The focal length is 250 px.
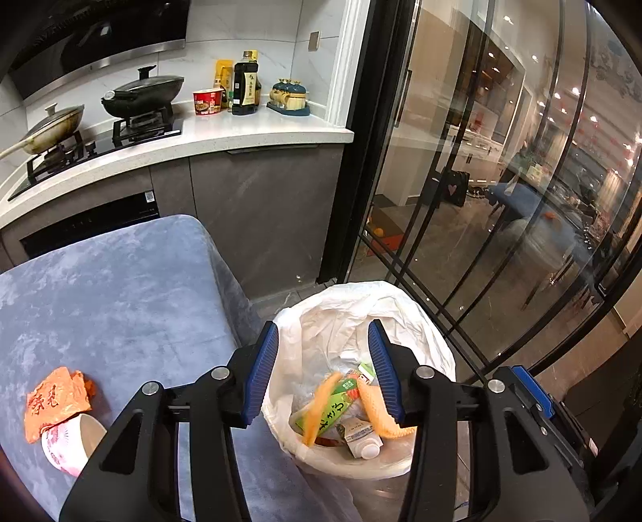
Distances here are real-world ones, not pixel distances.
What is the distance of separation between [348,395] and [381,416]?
10.2 centimetres

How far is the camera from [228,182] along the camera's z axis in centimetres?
67.4

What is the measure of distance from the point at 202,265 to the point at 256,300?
2.729 ft

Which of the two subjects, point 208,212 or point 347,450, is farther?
point 208,212

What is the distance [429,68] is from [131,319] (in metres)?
0.82

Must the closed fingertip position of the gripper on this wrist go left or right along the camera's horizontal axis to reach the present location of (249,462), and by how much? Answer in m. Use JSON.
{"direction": "left", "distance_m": 0.067}

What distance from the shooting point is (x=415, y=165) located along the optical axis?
62.9cm

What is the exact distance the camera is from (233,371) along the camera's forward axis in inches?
3.11

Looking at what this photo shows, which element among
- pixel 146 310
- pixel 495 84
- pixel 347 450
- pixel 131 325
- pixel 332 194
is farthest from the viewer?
pixel 332 194

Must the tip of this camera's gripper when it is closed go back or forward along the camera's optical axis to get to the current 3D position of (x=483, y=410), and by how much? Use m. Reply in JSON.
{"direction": "back", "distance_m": 0.073}

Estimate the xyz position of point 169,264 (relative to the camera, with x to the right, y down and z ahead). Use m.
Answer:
(-0.225, 0.004, 0.318)

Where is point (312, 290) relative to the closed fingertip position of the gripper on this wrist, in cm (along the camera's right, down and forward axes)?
(-4.7, 11.1, 111.4)

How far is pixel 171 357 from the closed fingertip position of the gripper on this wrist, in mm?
204

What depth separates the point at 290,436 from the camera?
0.20 metres

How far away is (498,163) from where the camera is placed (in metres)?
0.41

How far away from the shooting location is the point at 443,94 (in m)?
0.47

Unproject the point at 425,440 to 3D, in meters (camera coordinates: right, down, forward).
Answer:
(0.027, 0.047, 0.048)

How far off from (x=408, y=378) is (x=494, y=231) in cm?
55.2

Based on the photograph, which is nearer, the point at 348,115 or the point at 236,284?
the point at 236,284

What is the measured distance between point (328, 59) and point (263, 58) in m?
0.40

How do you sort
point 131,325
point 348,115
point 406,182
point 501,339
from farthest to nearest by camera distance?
point 348,115 > point 406,182 > point 501,339 > point 131,325

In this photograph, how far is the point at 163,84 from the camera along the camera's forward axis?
0.51m

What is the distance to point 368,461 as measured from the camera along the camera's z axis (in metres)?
0.24

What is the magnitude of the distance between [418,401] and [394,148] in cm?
75.4

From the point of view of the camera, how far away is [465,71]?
38.0cm

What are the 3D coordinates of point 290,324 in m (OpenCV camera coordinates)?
(-0.037, 0.076, 0.287)

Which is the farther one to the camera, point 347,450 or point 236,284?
point 236,284
